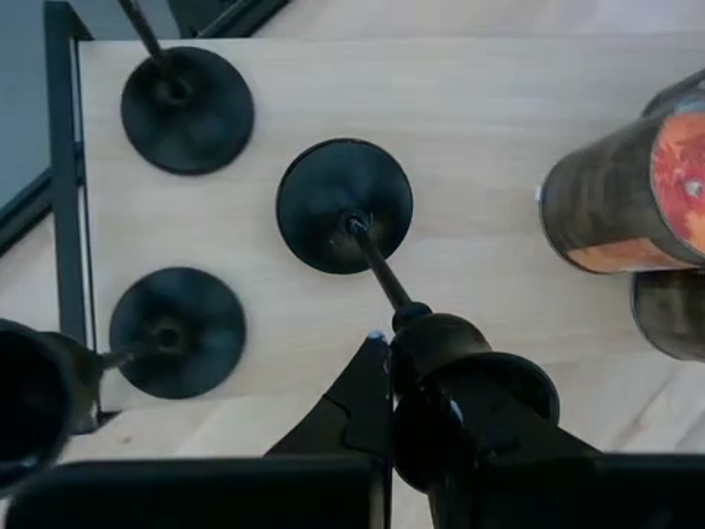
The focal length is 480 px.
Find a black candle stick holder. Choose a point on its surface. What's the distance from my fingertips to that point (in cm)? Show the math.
Where the fingertips would meet: at (392, 352), depth ≈ 11.0 cm
Black candle stick holder: at (187, 105), depth ≈ 24.4 cm
Ahead = object depth − fingertip depth = 24.4 − 11.0 = 13.4 cm
Right of the fingertips ≈ -9.3 cm
Down from the fingertips ≈ -10.4 cm
Distance = √(ahead² + right² + down²) = √(13.4² + (-9.3)² + (-10.4)²) = 19.3 cm
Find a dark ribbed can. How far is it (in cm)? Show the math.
Pixel: (679, 196)
Opposite edges: (668, 109), (681, 267)
Size in the image = √((681 − 668)² + (267 − 109)²) = 159 px
Actual size ≈ 6.8 cm
Distance from the camera = focal length × actual size ÷ size in the image = 480 × 6.8 ÷ 159 = 20.5 cm
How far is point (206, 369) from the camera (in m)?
0.243
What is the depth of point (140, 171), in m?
0.252
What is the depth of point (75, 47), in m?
0.244
